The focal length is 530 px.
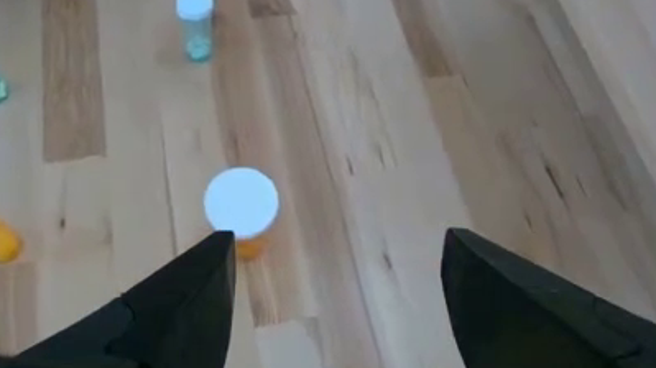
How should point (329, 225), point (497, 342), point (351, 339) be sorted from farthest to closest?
point (329, 225)
point (351, 339)
point (497, 342)

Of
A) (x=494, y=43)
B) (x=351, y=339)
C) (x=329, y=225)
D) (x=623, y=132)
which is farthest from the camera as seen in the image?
(x=494, y=43)

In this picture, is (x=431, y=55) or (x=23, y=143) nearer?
(x=23, y=143)

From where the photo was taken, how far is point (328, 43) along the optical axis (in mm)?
464

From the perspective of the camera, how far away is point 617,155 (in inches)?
18.10

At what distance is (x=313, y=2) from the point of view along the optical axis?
1.576ft

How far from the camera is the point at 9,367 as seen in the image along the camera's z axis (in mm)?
34

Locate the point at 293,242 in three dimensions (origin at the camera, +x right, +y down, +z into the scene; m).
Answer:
(-0.026, 0.042, 0.386)

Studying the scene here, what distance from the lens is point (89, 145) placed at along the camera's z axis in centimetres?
39.1

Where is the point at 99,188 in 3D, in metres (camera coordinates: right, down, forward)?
(-0.168, 0.003, 0.379)

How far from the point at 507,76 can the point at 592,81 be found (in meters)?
0.179

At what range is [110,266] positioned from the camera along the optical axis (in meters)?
0.359

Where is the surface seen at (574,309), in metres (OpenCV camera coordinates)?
(0.033, 0.017, 0.073)

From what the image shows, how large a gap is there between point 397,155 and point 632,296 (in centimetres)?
20.1

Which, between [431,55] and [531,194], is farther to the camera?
[431,55]

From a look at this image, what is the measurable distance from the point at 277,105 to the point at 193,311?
14.43 inches

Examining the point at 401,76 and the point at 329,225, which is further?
the point at 401,76

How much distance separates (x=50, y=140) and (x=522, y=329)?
0.395 meters

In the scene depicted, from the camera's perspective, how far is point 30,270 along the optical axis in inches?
13.75

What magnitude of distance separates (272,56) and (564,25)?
0.229 m

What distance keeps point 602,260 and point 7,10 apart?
0.523m

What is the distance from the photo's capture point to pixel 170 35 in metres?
0.442

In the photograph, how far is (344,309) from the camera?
373 mm
